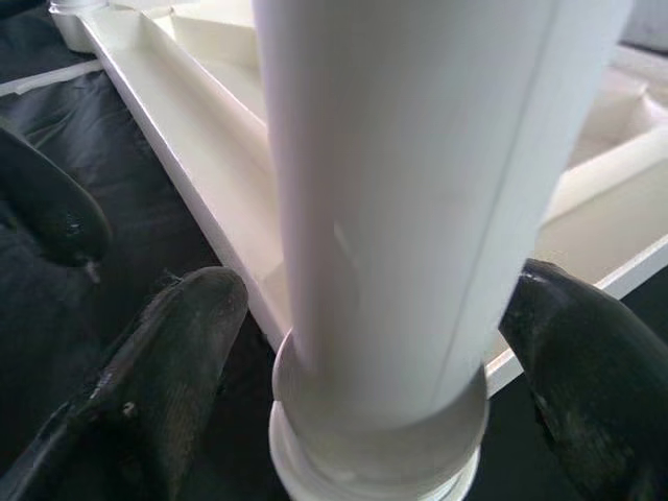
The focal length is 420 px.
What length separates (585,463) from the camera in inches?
2.51

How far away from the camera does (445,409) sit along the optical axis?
78mm

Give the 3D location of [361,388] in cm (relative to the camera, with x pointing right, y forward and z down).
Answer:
(0.5, 7.1, 2.4)

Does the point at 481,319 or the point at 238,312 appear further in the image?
the point at 238,312

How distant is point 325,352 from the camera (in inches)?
2.85

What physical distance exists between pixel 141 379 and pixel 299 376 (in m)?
0.032

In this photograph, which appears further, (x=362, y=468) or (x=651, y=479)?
(x=362, y=468)

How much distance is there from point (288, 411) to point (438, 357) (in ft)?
0.118

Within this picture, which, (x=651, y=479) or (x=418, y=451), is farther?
(x=418, y=451)

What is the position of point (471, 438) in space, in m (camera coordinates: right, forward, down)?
(0.027, 0.082, 0.038)

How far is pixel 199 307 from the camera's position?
0.077 metres

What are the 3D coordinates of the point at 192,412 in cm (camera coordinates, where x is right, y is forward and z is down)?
(-2.5, 7.3, 2.9)

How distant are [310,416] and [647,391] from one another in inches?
2.15

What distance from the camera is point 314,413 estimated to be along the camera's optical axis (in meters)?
0.079

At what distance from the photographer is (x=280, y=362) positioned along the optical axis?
0.092 meters

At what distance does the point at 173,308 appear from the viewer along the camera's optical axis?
0.072 meters

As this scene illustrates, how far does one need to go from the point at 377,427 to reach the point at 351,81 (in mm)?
59

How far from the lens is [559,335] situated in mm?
70

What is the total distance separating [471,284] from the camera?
61 mm

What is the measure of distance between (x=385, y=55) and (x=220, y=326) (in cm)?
5.8

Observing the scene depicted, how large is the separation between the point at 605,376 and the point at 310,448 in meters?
0.053
